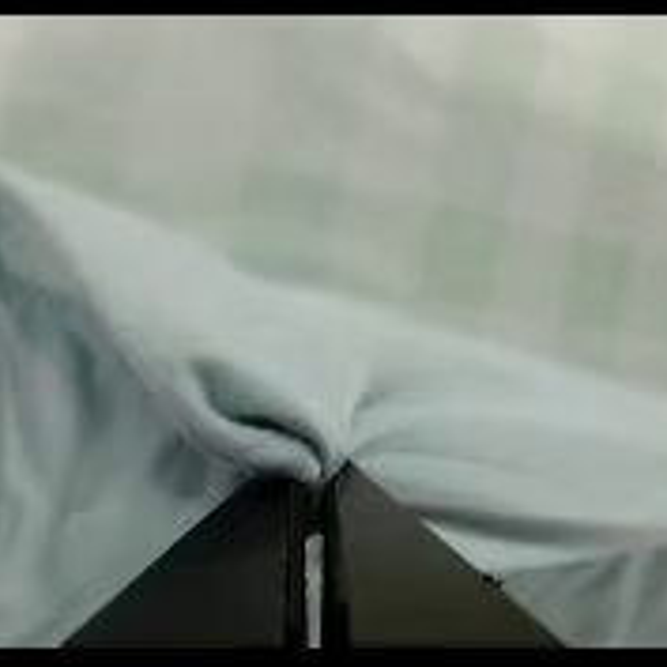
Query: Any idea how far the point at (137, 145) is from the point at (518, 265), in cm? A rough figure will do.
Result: ~15 centimetres
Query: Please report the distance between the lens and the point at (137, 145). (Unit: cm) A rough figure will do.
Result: ~26 centimetres
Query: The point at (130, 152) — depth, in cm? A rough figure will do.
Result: ~26 centimetres
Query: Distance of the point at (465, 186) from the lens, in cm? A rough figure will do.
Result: ~32 centimetres
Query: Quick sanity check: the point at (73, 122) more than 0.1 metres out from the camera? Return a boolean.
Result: true
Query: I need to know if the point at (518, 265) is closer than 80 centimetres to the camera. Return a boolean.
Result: true
